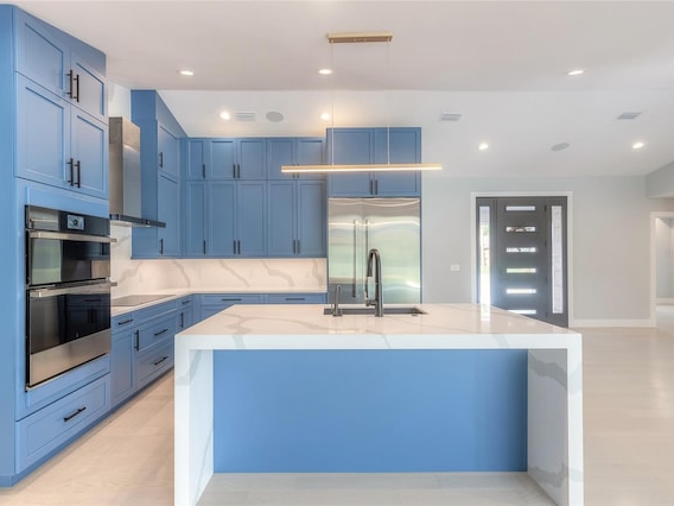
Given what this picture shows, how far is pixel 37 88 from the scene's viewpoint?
7.64ft

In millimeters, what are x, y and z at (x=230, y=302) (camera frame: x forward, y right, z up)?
(4723, -1292, -598)

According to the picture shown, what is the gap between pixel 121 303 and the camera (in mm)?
3725

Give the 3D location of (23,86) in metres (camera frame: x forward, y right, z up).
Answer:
(2.23, -1.82, 0.97)

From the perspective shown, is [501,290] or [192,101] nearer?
[192,101]

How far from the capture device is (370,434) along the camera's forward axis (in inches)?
90.1

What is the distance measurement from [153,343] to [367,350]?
2.48 m

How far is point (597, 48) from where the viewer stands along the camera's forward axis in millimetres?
2870

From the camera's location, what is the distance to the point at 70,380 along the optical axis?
2.56m

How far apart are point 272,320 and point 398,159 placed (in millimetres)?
3163

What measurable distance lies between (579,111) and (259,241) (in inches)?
175

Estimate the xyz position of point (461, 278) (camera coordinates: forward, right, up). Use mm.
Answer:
(6699, 2100, -433)

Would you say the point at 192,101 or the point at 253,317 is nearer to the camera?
the point at 253,317

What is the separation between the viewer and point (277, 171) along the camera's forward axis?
5.04 metres

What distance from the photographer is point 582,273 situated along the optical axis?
22.3 ft

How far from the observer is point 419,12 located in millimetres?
2400

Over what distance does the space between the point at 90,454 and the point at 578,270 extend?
723cm

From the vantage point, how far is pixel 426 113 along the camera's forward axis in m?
4.85

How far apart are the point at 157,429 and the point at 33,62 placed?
2.59 m

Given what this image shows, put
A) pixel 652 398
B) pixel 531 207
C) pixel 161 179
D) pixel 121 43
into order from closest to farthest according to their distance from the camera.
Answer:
1. pixel 121 43
2. pixel 652 398
3. pixel 161 179
4. pixel 531 207

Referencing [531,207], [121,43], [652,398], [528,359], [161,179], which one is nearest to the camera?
[528,359]

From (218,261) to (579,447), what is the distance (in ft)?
14.9
